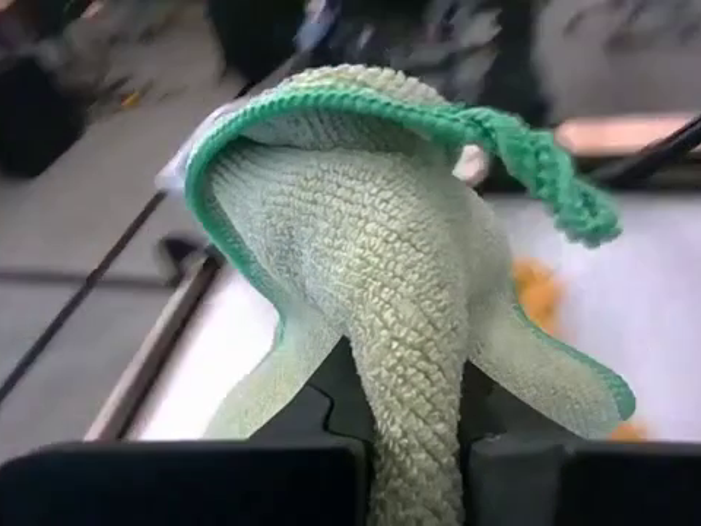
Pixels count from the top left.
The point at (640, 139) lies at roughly 0.64 meters from the camera.
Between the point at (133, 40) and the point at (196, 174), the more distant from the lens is the point at (133, 40).
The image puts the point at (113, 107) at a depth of 3.55 meters.
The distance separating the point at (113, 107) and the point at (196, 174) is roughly 4.02 meters.
